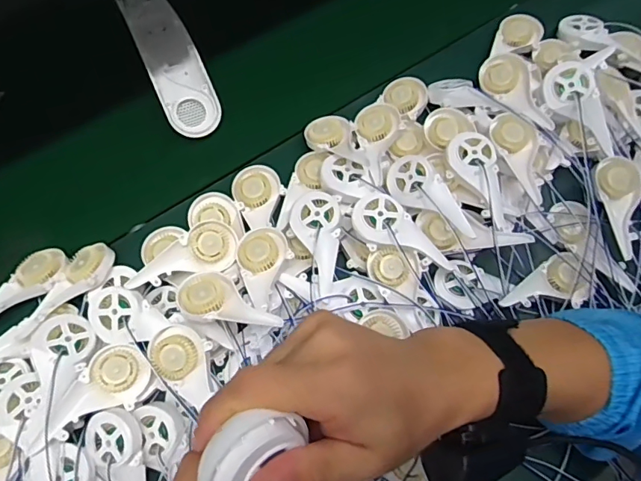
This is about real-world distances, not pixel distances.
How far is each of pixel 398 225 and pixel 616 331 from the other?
170 mm

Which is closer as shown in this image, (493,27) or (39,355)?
(39,355)

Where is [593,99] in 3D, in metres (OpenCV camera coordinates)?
(0.242, -0.125, 0.422)

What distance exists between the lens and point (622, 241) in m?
0.408

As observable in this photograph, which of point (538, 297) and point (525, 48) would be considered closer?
point (538, 297)

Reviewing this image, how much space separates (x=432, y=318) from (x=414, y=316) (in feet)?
0.050

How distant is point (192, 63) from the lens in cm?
49.0

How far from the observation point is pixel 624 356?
30.2 cm

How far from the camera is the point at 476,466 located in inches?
10.94

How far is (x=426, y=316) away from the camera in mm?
389

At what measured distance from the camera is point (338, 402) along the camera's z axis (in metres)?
0.201

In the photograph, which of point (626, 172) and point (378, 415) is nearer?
point (378, 415)

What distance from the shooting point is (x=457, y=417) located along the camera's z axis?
24.4 centimetres

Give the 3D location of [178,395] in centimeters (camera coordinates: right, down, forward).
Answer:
(-10.8, 11.7, 36.1)

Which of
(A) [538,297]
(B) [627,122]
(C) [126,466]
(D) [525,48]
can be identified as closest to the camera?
(C) [126,466]

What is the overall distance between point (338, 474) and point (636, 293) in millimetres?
340

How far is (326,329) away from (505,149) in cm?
28.6

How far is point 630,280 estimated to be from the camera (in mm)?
412

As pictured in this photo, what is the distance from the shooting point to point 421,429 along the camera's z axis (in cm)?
22.5

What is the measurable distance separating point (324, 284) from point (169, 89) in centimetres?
25.9

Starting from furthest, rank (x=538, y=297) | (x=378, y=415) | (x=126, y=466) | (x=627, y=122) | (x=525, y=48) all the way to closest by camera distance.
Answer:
(x=525, y=48), (x=627, y=122), (x=538, y=297), (x=126, y=466), (x=378, y=415)

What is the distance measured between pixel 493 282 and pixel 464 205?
0.235 ft

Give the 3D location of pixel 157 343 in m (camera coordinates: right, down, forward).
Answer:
(-0.125, 0.079, 0.365)
